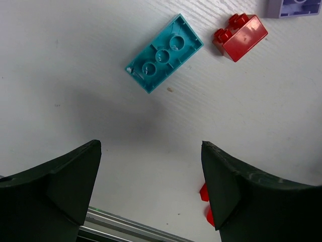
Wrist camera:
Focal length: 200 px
### If we only count the gripper's forward direction, how far is the glossy red brick at (x=240, y=36) from the fingertips (metres)? Digits only.
0.068

### what sideways move puts the gripper in line with the glossy red brick at (x=240, y=36) (metres)? Digits only. Positive means right.
+0.070

